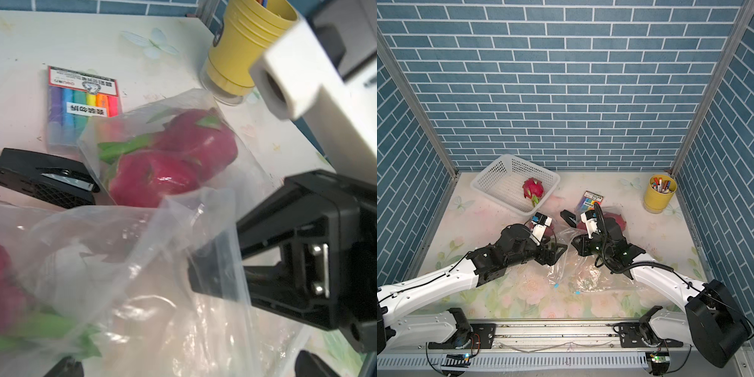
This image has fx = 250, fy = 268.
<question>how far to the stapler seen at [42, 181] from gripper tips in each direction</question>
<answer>Head 0.144 m to the left, 0.004 m up and 0.175 m forward.</answer>
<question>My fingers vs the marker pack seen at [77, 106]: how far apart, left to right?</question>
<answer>Roughly 0.145 m to the left.</answer>
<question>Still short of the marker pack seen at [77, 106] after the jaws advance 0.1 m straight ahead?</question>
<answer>Yep.</answer>
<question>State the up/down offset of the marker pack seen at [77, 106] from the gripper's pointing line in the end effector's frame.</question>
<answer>Around 0.058 m up, I think.</answer>
